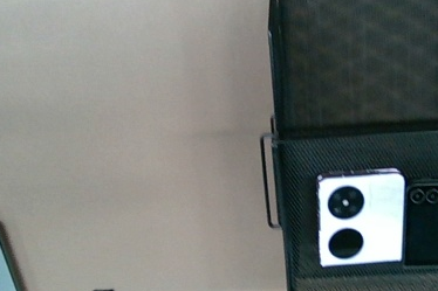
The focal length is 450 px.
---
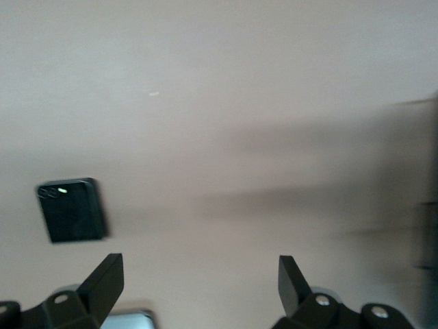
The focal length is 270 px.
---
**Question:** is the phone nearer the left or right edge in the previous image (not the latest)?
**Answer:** right

